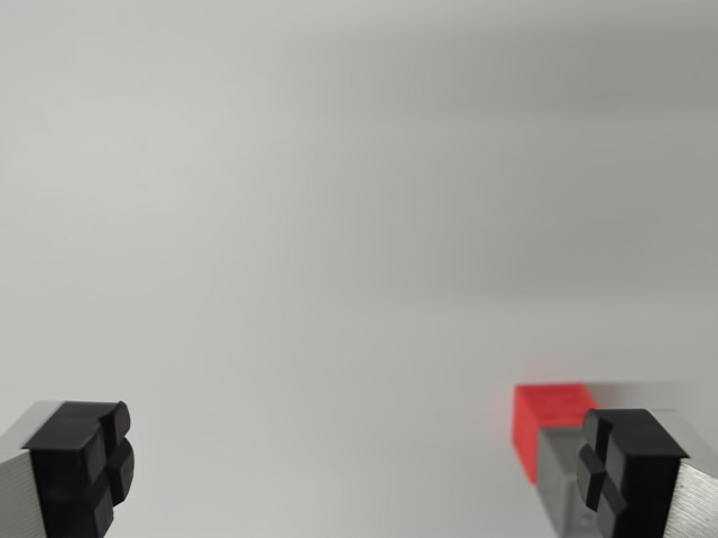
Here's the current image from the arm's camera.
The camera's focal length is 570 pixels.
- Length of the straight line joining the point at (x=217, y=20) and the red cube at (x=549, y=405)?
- about 36.3 cm
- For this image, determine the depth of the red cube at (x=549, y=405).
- about 43.9 cm
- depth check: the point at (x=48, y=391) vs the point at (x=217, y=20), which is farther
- the point at (x=48, y=391)
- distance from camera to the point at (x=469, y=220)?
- about 41.9 cm
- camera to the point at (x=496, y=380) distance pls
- about 46.2 cm
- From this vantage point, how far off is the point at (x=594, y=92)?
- about 39.5 cm
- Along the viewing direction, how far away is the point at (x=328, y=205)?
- about 41.3 cm
